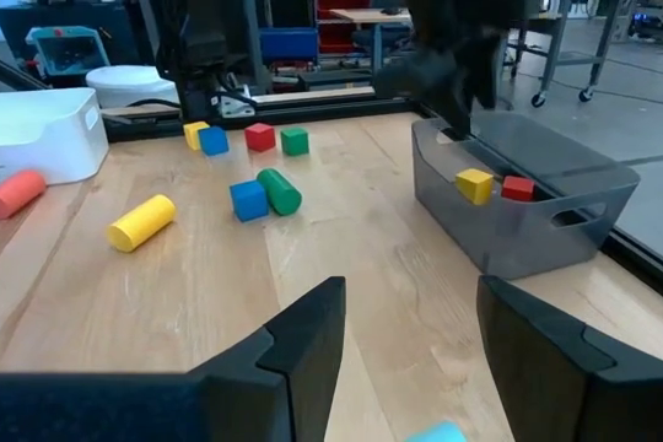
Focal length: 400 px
The green cylinder at (283, 195) right of the gripper? (Y/N) N
How far left or right of the fingertips is the blue cube at (247, 192)? 141 millimeters left, more or less.
how much do we shift the wrist sideways to center the fingers on the yellow cube at (474, 179) My estimate is 98 millimeters right.
In the approach direction, what's the distance between the fingertips and the yellow cube at (474, 179)? Looks like 323 millimeters.
